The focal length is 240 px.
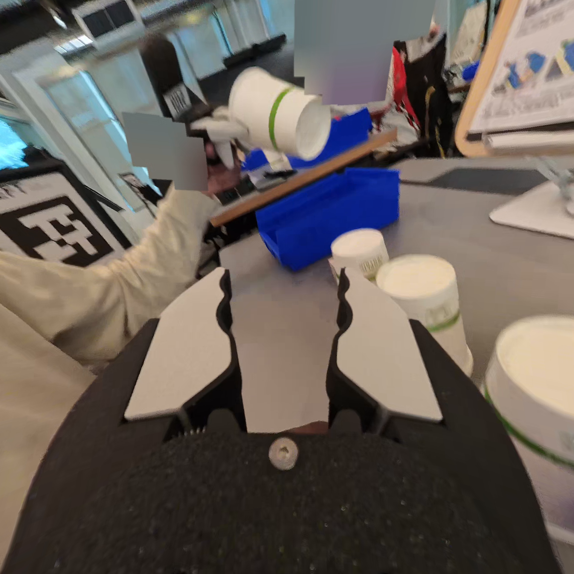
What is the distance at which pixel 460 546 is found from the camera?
3.8cm

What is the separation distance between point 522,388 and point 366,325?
0.331 ft

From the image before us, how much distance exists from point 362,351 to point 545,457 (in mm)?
138

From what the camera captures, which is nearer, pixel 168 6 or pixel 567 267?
pixel 567 267

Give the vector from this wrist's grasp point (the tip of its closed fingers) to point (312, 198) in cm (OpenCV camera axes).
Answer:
(7.1, -23.2, 51.1)

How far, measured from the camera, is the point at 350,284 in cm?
11.0

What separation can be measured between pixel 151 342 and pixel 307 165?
0.974m

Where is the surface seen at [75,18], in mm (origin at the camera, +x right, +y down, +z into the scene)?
(-2737, -3472, 3116)

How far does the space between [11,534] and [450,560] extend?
40.0 cm

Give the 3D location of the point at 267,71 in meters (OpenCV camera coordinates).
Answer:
(-0.267, -2.986, 3.330)

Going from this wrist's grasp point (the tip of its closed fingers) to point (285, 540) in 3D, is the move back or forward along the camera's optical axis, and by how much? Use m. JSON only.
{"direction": "back", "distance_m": 0.105}

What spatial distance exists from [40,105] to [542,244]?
5927mm

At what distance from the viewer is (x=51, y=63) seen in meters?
3.433

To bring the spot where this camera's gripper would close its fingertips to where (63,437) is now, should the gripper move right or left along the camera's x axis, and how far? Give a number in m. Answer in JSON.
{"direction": "left", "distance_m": 0.050}

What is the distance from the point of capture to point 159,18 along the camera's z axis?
3.223m

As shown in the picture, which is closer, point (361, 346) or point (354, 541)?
point (354, 541)

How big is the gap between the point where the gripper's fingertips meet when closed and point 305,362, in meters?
0.210

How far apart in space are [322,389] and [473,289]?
0.235 metres

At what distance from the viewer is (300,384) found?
29.6cm

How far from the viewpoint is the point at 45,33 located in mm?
3139

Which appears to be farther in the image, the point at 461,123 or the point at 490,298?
the point at 461,123

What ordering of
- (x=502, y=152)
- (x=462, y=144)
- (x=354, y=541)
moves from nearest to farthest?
(x=354, y=541), (x=502, y=152), (x=462, y=144)

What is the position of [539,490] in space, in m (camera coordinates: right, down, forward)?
(0.146, 0.117, 0.139)

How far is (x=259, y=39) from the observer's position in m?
3.895

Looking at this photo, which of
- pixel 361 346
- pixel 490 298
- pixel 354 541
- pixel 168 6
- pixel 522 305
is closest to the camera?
pixel 354 541

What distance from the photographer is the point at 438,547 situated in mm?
38

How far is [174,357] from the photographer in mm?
74
